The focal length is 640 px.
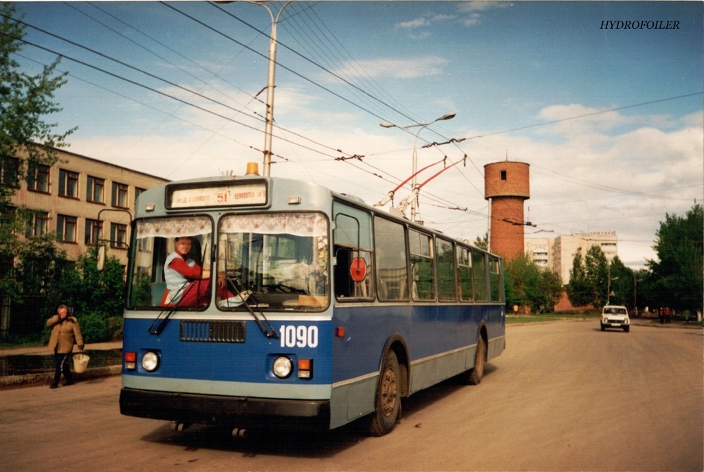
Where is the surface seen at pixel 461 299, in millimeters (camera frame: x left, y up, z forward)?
(-2100, -1224, 12289)

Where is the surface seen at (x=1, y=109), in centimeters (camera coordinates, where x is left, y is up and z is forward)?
(1094, 394, 2000)

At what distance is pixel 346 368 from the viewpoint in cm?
680

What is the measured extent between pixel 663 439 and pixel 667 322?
2240 inches

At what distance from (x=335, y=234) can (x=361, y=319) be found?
44.0 inches

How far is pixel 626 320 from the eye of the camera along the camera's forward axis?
40.4 meters

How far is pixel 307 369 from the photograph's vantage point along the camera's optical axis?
249 inches

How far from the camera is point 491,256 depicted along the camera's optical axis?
15.8 meters

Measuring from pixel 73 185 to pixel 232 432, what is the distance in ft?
141

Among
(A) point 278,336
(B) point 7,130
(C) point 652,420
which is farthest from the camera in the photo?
(B) point 7,130

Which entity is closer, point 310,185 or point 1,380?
point 310,185

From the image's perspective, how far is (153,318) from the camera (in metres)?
6.89

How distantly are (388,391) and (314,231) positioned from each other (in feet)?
8.88

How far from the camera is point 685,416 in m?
9.56

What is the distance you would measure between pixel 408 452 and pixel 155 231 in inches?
148

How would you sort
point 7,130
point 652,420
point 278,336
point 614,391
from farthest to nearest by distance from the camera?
point 7,130 > point 614,391 > point 652,420 > point 278,336

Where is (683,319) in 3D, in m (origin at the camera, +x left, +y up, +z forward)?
(-38.33, -9.63, 74.31)

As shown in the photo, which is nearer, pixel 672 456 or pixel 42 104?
pixel 672 456

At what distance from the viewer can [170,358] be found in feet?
22.2

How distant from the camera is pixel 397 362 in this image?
333 inches

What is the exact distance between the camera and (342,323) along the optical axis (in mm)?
6707

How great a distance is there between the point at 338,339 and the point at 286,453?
1.47m

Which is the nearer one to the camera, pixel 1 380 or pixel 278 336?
pixel 278 336
